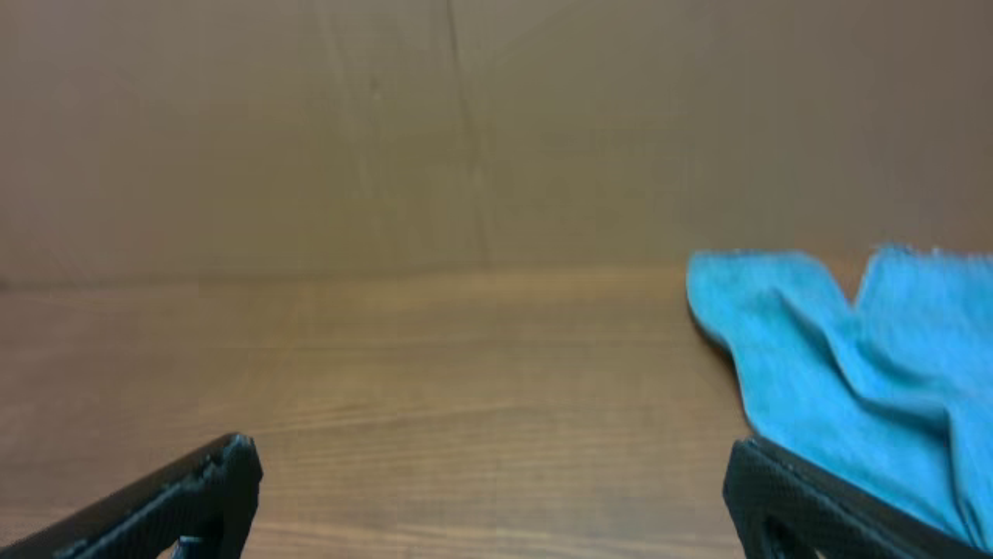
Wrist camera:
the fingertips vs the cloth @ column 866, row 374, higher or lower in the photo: Lower
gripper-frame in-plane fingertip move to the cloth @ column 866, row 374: Right 28 centimeters; down 15 centimeters
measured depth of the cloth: 38 centimeters
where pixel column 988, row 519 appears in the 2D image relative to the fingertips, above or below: Below
